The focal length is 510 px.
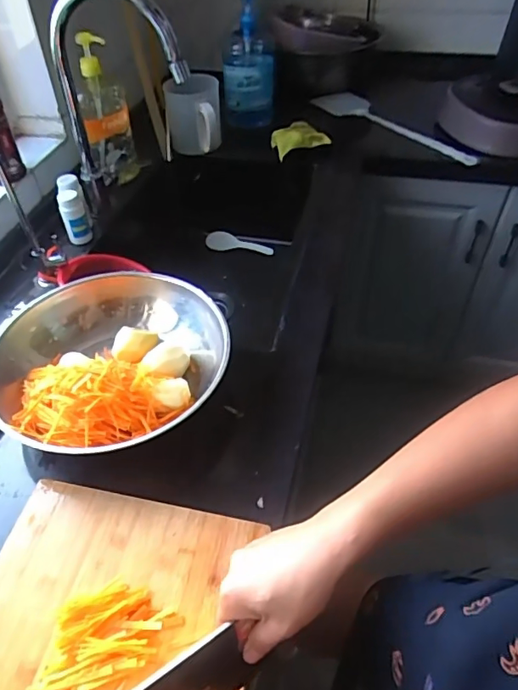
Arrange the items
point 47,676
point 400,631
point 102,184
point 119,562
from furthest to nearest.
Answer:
point 102,184
point 400,631
point 119,562
point 47,676

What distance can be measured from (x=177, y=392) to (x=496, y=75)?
3.539 feet

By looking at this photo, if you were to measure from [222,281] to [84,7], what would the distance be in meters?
0.558

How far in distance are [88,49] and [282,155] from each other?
43.2 cm

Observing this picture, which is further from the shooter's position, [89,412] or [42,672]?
[89,412]

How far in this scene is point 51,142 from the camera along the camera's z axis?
107.4 centimetres

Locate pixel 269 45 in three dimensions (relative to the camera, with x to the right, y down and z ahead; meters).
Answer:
(0.022, -0.707, 1.235)

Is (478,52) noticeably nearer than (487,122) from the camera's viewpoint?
No

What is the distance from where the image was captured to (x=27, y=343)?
0.683m

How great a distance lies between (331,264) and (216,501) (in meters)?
0.475

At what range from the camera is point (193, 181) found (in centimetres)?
118.6

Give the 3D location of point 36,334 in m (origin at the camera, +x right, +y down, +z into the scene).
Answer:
(-0.311, -0.014, 0.690)

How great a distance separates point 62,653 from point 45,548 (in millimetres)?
111

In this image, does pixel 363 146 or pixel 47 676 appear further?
pixel 363 146

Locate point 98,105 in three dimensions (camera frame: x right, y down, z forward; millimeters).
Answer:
(-329, -486, 1034)

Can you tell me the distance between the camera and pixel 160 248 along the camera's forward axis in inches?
52.85

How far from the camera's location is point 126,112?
104.3 centimetres

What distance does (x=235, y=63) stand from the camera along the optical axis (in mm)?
1200

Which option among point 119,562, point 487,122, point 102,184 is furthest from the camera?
point 487,122

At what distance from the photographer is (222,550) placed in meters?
0.503

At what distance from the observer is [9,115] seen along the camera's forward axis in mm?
1064

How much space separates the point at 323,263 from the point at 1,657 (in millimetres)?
714

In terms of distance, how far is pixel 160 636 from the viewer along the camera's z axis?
1.460ft
